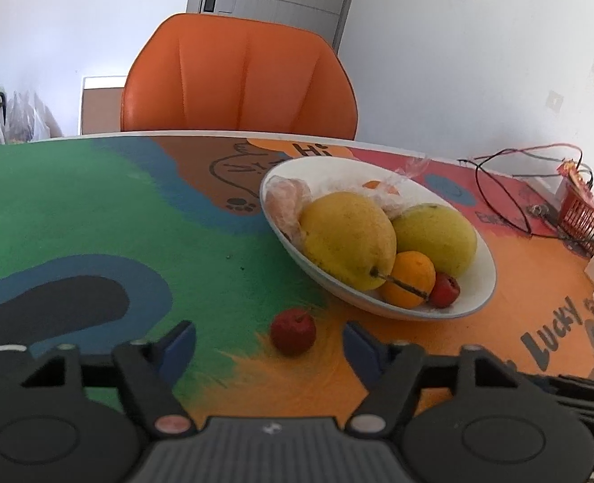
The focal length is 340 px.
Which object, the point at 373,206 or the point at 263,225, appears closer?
the point at 373,206

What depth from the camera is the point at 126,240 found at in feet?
0.726

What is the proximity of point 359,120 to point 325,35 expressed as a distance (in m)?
0.598

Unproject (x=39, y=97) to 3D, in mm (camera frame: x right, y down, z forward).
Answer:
(-1347, -781, 1250)

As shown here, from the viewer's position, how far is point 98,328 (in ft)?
0.525

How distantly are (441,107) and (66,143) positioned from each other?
1225 millimetres

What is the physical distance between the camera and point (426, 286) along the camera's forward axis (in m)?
0.205

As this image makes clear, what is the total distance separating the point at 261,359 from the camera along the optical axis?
176mm

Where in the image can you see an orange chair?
[238,78]

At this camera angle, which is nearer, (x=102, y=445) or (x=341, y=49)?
(x=102, y=445)

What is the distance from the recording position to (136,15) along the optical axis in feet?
4.029

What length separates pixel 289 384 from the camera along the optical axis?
16.8cm

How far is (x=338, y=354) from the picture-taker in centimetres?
19.2

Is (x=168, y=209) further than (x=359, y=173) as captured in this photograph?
No

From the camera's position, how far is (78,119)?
53.32 inches

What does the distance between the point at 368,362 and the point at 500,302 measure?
0.241 metres

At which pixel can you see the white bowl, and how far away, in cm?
(469, 306), 20.1 cm

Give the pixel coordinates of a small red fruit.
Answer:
(293, 330)

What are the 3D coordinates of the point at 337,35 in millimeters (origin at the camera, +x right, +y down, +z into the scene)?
(263, -1208, 1679)

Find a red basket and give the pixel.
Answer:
(588, 222)

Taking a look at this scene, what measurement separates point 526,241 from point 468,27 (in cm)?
98.3
